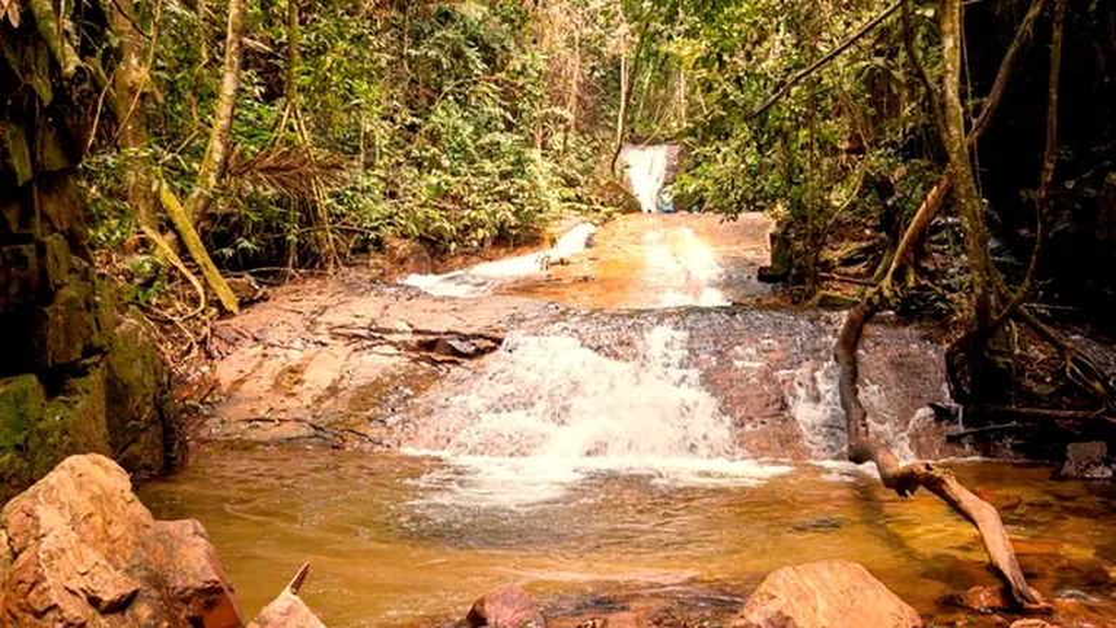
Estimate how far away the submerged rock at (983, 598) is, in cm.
381.2
